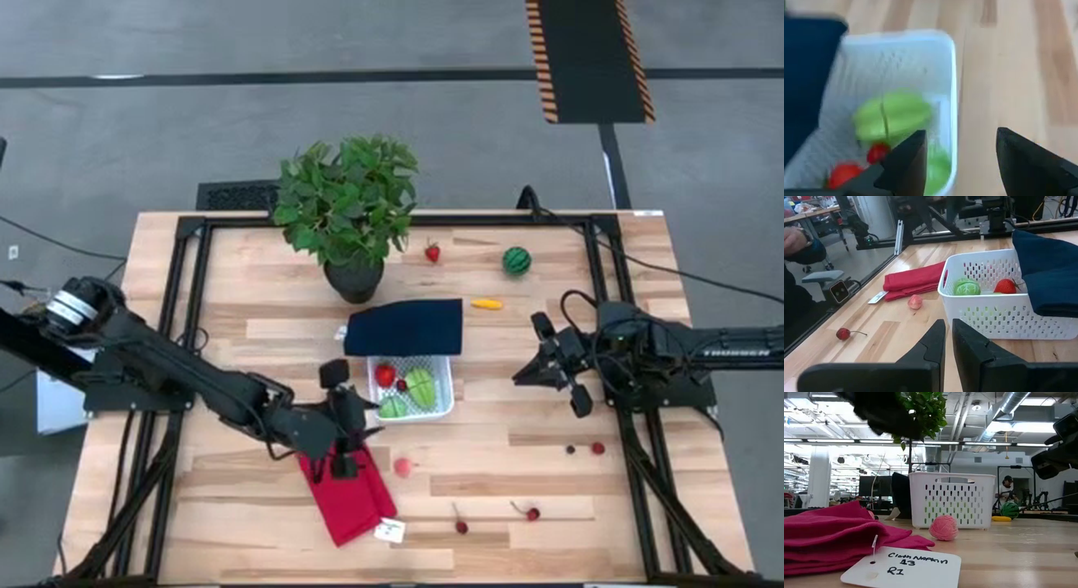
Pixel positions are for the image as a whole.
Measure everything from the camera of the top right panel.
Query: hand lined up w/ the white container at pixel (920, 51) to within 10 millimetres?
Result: no
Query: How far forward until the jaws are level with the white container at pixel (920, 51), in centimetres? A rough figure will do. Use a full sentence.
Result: Only counting the approach direction, the white container at pixel (920, 51) is forward of the fingertip plane by 15 centimetres.
